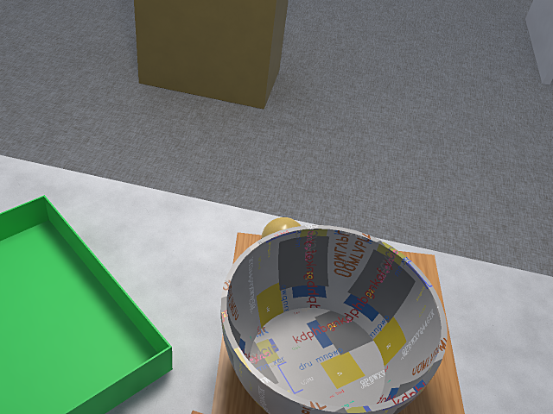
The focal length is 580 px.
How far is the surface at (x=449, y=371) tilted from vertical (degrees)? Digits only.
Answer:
90
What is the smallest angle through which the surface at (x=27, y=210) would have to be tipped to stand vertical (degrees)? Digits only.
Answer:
0
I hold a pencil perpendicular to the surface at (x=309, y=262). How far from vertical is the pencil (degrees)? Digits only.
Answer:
74
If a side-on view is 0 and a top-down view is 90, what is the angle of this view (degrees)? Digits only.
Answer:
43
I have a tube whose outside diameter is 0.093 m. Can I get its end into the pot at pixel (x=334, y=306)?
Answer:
yes
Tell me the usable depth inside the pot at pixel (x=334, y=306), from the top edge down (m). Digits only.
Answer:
0.086
